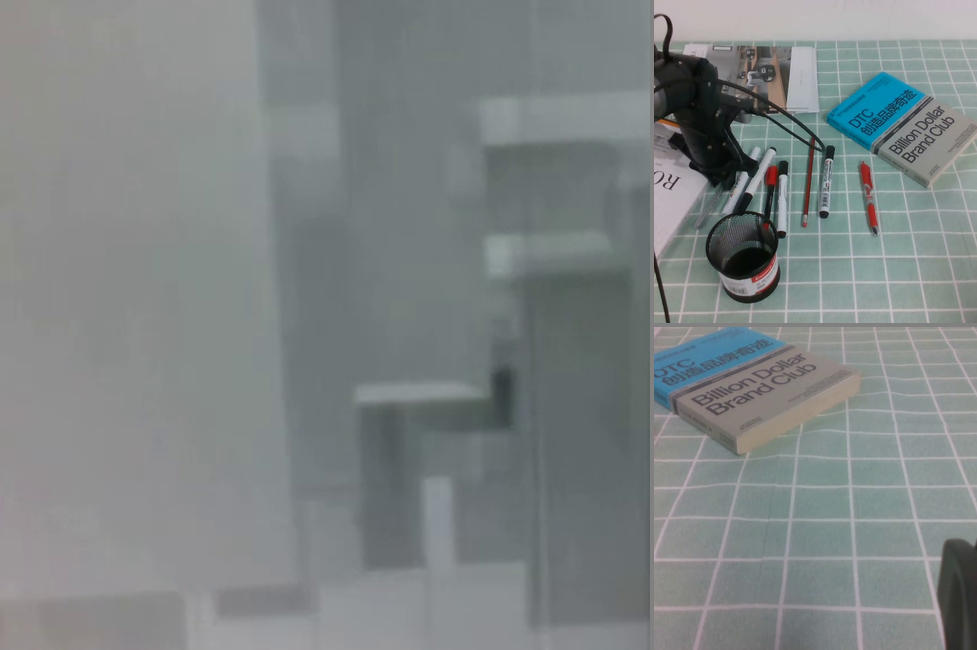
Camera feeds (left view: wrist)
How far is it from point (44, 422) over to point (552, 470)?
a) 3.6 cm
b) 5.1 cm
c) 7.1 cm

a

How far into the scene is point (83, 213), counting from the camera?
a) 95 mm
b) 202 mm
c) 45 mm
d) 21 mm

a

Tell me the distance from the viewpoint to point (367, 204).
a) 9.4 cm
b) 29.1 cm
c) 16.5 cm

a

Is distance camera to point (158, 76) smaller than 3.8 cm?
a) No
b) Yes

a

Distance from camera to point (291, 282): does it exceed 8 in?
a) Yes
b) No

b

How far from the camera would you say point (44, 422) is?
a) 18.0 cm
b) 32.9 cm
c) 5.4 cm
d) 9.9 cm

d

